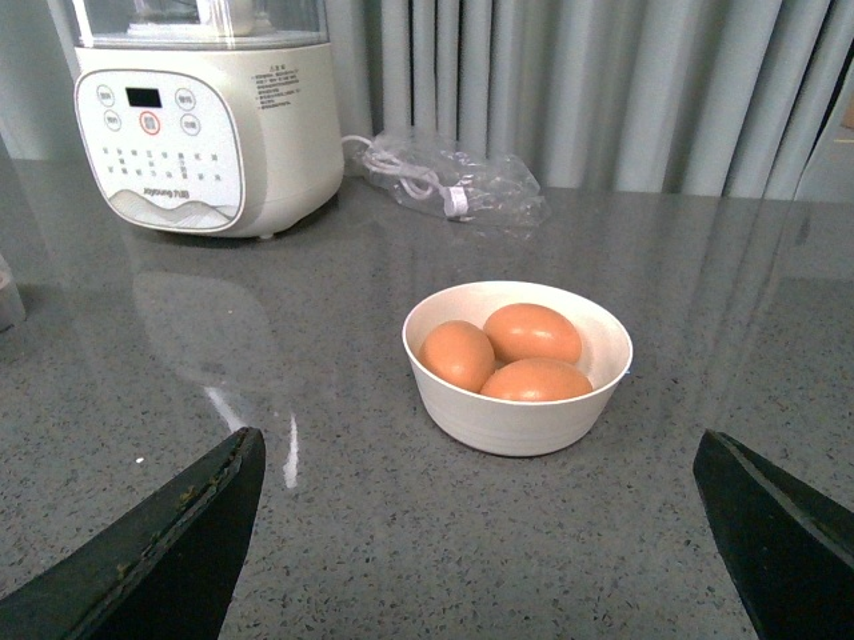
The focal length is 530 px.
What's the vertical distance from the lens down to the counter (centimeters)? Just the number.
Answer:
19
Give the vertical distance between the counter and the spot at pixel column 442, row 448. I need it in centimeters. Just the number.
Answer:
0
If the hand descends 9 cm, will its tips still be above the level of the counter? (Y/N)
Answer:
Y
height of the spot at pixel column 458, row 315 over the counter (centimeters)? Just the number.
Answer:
4
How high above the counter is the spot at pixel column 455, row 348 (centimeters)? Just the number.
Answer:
4
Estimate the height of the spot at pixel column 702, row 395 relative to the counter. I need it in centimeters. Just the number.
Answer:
0
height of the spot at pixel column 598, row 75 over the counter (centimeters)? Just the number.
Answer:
13
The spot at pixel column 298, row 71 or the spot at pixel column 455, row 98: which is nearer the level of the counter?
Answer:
spot at pixel column 455, row 98
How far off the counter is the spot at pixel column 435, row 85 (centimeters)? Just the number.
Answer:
11
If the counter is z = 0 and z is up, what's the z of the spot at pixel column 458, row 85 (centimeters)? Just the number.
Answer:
11
